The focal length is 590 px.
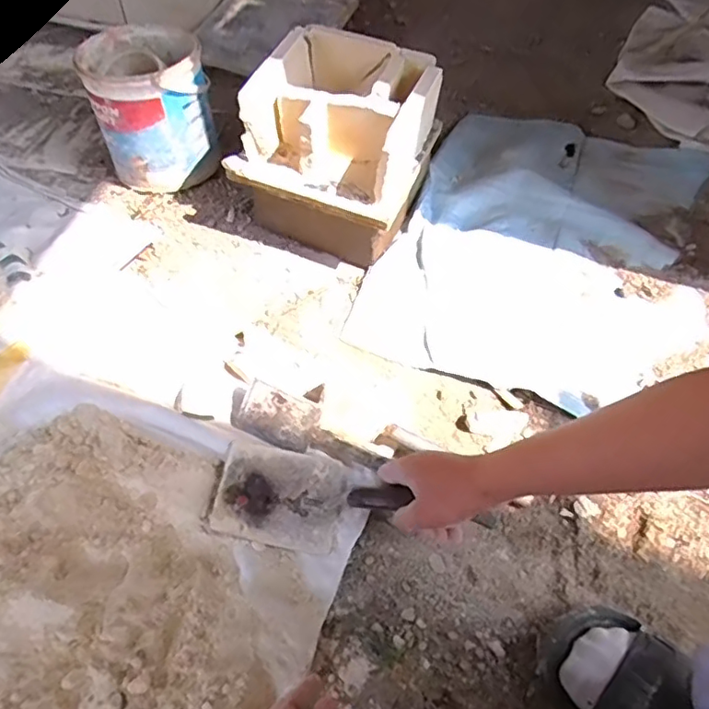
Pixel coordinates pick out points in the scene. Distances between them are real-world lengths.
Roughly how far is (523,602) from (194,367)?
47.3cm

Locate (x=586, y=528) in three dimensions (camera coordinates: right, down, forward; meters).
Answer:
(0.260, 0.195, 0.658)

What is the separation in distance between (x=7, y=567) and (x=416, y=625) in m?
0.412

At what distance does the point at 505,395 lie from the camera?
75.0 cm

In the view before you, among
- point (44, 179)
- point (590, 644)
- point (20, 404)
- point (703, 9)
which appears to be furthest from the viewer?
point (703, 9)

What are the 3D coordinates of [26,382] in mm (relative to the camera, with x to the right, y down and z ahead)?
(-410, 35, 737)

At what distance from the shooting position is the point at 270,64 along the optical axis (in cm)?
78.0

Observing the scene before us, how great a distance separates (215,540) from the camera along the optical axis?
0.638 metres

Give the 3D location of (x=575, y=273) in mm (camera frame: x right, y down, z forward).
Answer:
(323, -118, 852)

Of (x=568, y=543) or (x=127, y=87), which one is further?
(x=127, y=87)

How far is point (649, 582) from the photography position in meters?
0.626

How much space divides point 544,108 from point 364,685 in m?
1.036

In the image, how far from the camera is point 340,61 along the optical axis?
2.726 feet

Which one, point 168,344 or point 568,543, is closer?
point 568,543

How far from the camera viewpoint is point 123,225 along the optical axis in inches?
35.56

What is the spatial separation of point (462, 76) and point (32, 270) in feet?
2.846

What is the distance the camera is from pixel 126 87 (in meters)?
0.813

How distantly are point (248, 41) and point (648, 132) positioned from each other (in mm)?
755

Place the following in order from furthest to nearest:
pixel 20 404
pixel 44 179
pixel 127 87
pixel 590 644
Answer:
pixel 44 179
pixel 127 87
pixel 20 404
pixel 590 644

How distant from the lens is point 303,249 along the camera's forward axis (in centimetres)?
88.3

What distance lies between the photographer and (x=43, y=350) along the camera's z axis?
29.09 inches

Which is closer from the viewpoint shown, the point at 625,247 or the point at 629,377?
the point at 629,377

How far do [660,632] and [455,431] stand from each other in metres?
0.295
